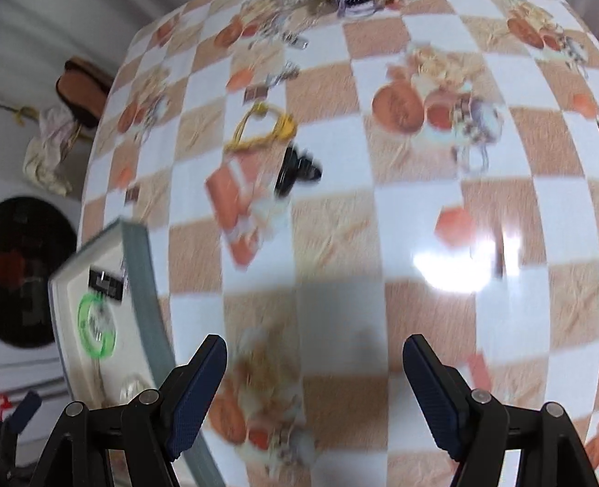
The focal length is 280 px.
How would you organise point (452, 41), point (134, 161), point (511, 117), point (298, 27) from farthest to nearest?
1. point (134, 161)
2. point (298, 27)
3. point (452, 41)
4. point (511, 117)

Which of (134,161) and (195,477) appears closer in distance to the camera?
(195,477)

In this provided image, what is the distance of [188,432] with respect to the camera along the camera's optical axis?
66 mm

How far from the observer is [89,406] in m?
0.26

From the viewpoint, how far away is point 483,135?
0.17m

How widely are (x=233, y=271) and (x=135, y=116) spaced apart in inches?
10.72

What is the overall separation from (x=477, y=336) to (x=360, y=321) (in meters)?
0.08

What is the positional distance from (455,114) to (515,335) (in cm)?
17.1

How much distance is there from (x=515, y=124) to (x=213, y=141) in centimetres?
26.7

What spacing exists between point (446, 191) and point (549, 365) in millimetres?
153

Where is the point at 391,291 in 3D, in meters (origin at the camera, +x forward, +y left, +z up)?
(0.182, -0.061, -0.032)

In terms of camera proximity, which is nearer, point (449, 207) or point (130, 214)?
point (449, 207)

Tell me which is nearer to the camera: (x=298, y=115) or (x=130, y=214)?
(x=298, y=115)

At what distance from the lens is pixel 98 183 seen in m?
0.31

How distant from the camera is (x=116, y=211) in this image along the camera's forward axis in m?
0.29

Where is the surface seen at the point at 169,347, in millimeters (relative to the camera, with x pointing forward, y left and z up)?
(234, 124, -95)

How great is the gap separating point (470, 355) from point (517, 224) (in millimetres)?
98

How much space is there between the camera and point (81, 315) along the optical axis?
27.1cm

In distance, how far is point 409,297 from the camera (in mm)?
177

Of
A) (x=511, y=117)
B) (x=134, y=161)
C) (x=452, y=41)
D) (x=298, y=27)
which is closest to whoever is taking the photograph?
(x=511, y=117)

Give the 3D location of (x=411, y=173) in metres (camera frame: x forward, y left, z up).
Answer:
(0.188, -0.079, 0.051)

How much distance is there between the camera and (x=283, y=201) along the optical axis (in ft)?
0.71

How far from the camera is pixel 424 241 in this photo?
179 millimetres
